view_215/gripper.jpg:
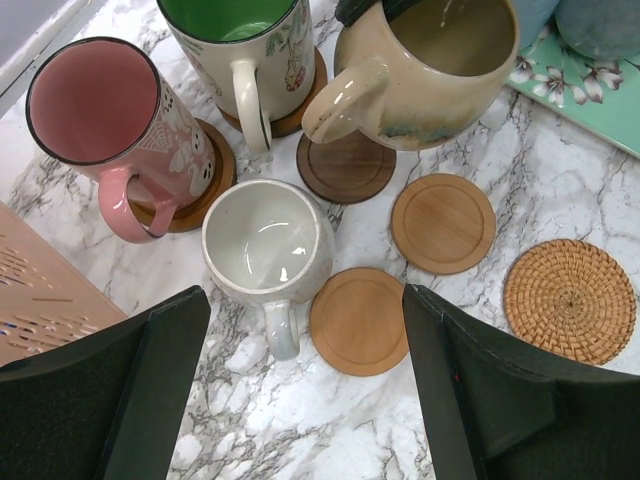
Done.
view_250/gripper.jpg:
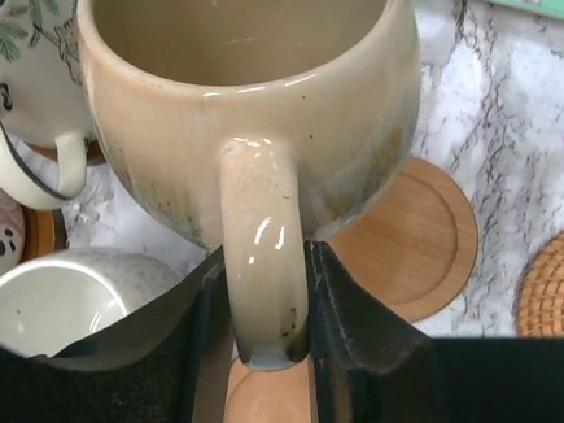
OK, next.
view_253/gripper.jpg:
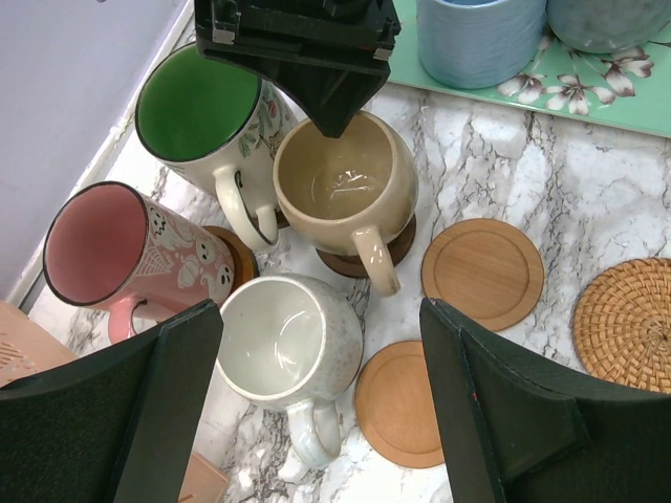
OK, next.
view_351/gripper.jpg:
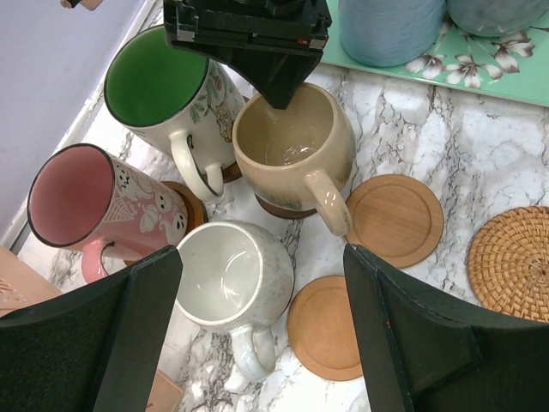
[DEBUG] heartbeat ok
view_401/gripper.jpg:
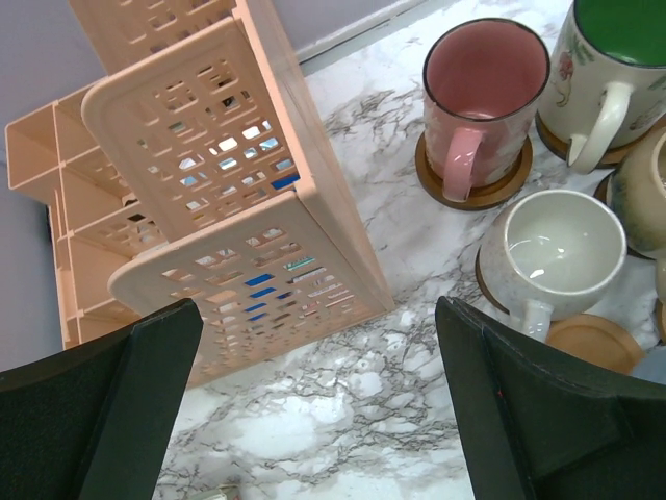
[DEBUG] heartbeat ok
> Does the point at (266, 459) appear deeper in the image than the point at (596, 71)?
Yes
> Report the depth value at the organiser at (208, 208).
267 millimeters
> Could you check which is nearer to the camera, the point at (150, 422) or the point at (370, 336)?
The point at (150, 422)
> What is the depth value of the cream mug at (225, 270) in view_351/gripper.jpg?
328 millimeters
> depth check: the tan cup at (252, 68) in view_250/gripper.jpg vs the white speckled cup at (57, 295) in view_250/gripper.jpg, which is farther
The white speckled cup
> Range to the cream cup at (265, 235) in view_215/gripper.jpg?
336 millimeters
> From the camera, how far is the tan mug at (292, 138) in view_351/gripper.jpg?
311 millimeters
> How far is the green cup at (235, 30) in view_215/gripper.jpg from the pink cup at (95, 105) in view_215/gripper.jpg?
150 millimeters
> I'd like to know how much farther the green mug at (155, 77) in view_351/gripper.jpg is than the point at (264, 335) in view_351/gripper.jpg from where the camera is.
65 millimeters
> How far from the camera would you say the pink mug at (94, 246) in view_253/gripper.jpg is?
301 millimeters
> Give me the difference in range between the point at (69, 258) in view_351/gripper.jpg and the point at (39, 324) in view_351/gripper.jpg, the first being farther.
344 millimeters
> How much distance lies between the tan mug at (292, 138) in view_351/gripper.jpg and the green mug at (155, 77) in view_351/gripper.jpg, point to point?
151 millimeters
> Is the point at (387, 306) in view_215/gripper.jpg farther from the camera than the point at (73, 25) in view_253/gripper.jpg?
No
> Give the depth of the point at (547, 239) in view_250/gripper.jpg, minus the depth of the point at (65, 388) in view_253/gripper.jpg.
186 millimeters
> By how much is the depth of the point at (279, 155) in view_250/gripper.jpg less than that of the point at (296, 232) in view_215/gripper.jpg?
219 millimeters
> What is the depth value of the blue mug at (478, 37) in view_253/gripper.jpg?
304 millimeters
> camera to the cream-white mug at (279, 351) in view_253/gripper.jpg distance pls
330 millimeters
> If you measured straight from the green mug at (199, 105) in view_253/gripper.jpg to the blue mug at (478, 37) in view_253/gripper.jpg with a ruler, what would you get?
226 millimeters
